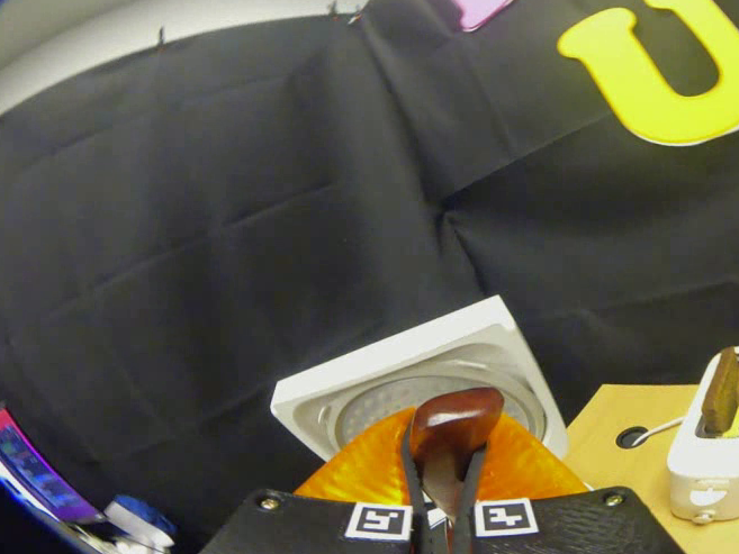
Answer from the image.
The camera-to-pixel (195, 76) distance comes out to eighty-one centimetres.
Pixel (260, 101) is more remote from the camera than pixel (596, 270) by twenty-nine centimetres.
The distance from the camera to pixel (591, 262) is fifty-nine centimetres.
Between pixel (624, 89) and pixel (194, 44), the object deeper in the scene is pixel (194, 44).
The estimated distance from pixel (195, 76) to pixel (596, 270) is one hundred eighteen centimetres.
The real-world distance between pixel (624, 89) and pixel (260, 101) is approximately eighty-nine centimetres.
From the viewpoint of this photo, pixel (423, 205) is eighty-three centimetres away.
